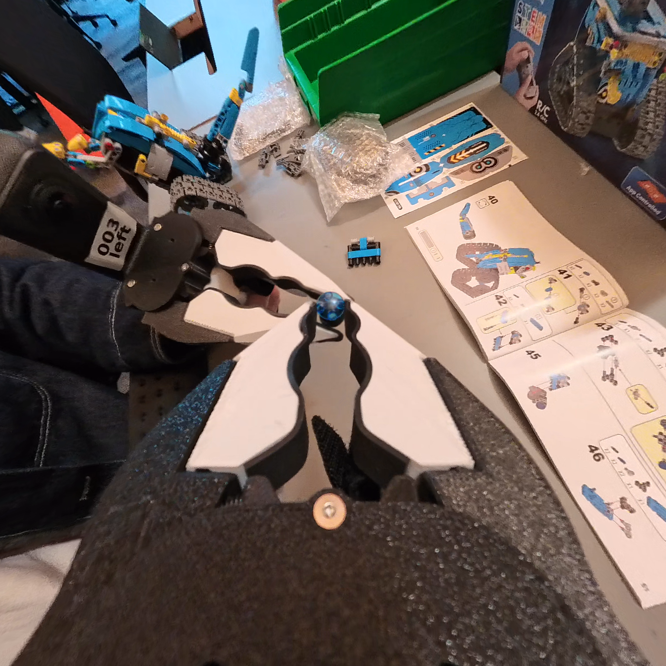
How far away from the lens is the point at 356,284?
33.3 centimetres

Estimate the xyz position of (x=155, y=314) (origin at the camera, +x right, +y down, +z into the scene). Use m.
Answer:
(-0.118, -0.012, 0.186)

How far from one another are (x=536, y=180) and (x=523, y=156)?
0.04 m

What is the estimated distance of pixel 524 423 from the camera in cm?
24.1

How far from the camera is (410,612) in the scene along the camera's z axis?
0.04 meters

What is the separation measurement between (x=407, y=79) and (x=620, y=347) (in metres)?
0.40

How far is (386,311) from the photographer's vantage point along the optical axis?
0.31m

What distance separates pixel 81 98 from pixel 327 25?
83.7 cm

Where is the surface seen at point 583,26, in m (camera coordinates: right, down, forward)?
(0.227, -0.277, 0.253)

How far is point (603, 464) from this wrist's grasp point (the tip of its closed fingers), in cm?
24.7

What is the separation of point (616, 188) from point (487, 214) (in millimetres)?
125

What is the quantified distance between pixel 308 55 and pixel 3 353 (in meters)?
0.60

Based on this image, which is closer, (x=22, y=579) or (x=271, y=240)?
(x=271, y=240)

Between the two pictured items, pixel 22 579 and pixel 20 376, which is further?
pixel 20 376

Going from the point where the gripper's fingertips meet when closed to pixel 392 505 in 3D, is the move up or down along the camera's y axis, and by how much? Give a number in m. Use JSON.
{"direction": "down", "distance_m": 0.048}

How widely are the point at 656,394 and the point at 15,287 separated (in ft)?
2.02

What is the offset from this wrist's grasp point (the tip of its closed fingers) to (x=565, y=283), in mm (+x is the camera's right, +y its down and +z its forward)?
(216, -31, 106)

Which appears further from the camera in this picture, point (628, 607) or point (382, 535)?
point (628, 607)

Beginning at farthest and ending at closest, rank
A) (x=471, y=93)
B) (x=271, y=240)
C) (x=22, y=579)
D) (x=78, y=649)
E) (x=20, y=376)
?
(x=471, y=93)
(x=20, y=376)
(x=22, y=579)
(x=271, y=240)
(x=78, y=649)

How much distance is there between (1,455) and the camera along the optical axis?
24.7 cm

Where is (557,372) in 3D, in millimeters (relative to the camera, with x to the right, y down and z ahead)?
(189, 33, 235)

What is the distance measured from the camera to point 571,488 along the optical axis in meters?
0.21

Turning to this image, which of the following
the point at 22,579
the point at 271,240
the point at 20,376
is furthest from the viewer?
the point at 20,376

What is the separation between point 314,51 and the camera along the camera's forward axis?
1.510ft

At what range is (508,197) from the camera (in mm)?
318

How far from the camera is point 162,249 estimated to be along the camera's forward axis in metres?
0.19

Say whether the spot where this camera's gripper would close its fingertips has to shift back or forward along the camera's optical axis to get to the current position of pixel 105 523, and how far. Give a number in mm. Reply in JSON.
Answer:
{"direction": "back", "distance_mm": 99}
